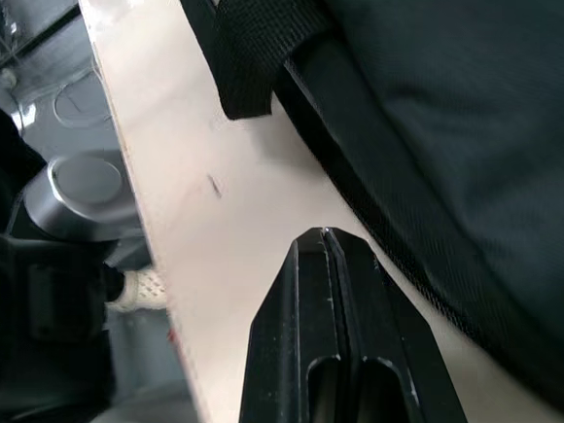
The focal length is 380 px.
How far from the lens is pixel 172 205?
171 mm

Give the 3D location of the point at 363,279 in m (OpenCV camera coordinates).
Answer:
(0.015, 0.013, 0.071)

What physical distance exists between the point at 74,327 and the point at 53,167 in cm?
13.9

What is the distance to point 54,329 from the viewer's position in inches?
11.10

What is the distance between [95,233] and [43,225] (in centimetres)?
4.2

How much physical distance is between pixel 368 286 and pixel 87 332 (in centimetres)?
30.0

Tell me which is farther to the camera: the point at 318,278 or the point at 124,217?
the point at 124,217

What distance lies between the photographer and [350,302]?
6.7 centimetres

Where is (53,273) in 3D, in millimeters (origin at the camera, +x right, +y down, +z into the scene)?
(-179, 49, 301)

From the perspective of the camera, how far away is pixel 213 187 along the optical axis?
162 millimetres

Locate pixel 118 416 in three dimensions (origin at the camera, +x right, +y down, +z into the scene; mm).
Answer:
(-112, 141, 263)

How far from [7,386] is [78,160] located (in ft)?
0.605

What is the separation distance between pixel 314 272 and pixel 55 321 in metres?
0.283

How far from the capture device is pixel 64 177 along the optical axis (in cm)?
33.5

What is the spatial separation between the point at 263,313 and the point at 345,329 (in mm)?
15

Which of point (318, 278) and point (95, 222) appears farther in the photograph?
point (95, 222)

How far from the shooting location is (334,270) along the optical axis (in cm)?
7.4

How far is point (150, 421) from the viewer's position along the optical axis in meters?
0.262

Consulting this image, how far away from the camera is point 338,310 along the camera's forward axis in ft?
0.218

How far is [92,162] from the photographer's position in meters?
0.345
